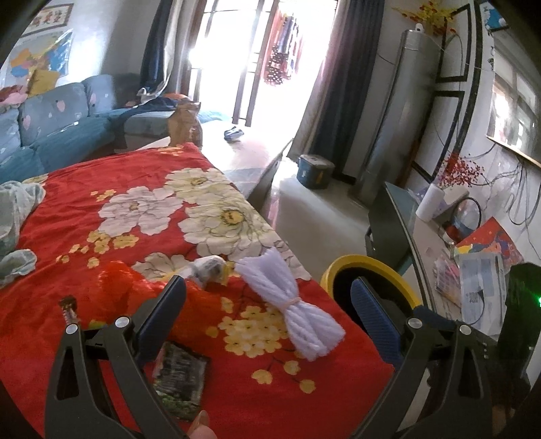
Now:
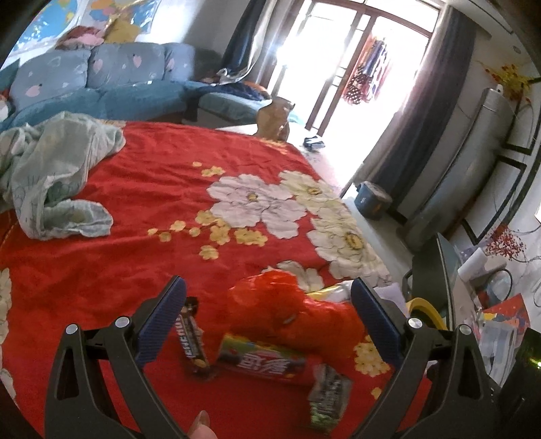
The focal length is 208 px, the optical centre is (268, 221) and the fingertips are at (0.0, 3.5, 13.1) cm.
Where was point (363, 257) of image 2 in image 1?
[243, 230]
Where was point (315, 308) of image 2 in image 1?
[140, 287]
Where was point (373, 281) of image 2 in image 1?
[253, 251]
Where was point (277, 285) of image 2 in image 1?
[109, 273]
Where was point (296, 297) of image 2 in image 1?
[124, 281]
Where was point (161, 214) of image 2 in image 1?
[64, 243]
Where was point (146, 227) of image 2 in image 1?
[55, 256]
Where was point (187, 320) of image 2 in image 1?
[69, 313]
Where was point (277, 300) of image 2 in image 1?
[112, 286]
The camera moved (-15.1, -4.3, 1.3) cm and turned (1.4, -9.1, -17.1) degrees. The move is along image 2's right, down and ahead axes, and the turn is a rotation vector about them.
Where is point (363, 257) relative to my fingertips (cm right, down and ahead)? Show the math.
In image 1: (243, 230)
Lens distortion: too large to triangulate
Depth by eye ~ 32.1 cm
Right of the camera ~ 16.0 cm
Down from the camera ~ 6.0 cm
From the fingertips = (right, down, depth) - fingertips = (16.0, 6.0, 32.1) - (0.0, 3.5, 13.1) = (16.0, 2.5, 19.0) cm
Would closing now pinch that exact spot? no
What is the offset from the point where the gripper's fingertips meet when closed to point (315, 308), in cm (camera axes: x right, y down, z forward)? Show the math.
In image 1: (140, 287)
Lens distortion: too large to triangulate
Depth by eye ~ 17.0 cm
Right of the camera ~ 4.2 cm
Down from the camera ~ 7.7 cm
From the fingertips = (right, down, depth) - fingertips = (4.2, 7.7, 17.0) - (0.0, 3.5, 13.1) = (4.2, 4.2, 3.9) cm
Would closing now pinch that exact spot? no
